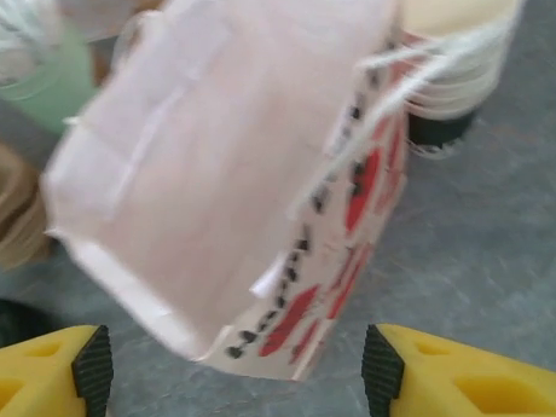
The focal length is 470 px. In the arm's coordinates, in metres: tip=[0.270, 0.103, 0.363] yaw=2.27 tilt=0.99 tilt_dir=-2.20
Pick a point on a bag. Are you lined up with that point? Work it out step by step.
Bag: at (219, 161)
Going straight down, the gripper lands at: (378, 403)
Offset right in the image ≈ -0.086 m
Offset up in the image ≈ 0.165 m
Image right, in the arm's axes = (cos(yaw), sin(yaw)) = (cos(2.27), sin(2.27)) = (-0.644, 0.765)
Image up, in the arm's axes = (-sin(yaw), cos(yaw)) = (-0.765, -0.644)
Move = offset right × image right + offset up × image up = -0.086 × (-0.644, 0.765) + 0.165 × (-0.765, -0.644) = (-0.071, -0.172) m
New position = tip + move = (0.270, 0.103) + (-0.071, -0.172) = (0.199, -0.069) m
Distance to move = √((-0.071)² + (-0.172)²) = 0.186 m
Lined up (within 0.02 m)? 0.186 ≥ 0.02, so no
